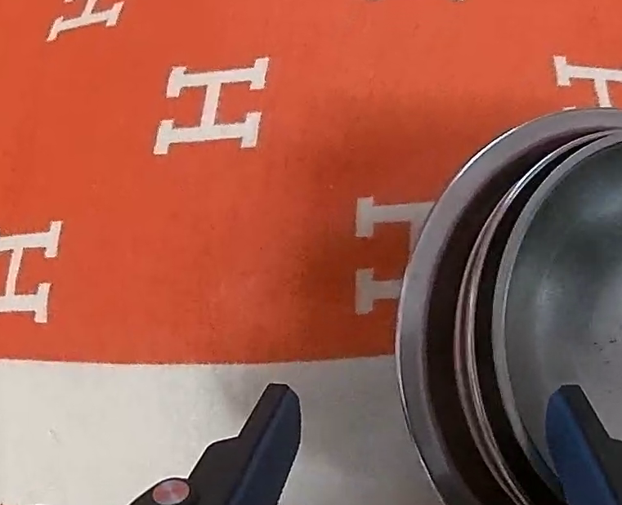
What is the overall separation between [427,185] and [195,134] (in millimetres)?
98

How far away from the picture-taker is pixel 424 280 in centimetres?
12.9

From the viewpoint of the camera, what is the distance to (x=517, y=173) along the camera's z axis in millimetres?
133

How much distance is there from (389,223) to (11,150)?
0.188m

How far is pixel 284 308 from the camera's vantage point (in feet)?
0.596

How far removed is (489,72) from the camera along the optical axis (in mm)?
199

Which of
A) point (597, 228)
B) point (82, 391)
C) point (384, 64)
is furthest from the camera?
point (384, 64)

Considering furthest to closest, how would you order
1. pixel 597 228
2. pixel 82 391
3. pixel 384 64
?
1. pixel 384 64
2. pixel 82 391
3. pixel 597 228

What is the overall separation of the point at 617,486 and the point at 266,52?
207 millimetres

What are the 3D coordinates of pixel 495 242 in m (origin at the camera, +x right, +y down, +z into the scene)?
(0.045, -0.003, 0.117)

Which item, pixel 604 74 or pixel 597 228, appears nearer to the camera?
pixel 597 228

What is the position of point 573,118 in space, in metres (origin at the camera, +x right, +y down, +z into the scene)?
(0.081, -0.044, 0.140)

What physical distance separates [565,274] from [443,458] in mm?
59

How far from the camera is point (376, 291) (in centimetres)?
18.0

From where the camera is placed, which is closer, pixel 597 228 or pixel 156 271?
pixel 597 228

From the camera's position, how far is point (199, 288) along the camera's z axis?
0.187 meters

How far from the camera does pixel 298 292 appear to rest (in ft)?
0.600

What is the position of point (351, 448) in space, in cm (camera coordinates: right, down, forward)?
(1.2, 6.8, 16.7)

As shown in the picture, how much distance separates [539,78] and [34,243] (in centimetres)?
23.4

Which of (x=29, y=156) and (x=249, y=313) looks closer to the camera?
(x=249, y=313)

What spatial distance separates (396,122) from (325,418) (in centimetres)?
11.8

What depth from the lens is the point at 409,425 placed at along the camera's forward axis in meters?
0.121

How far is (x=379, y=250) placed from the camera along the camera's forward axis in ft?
0.602
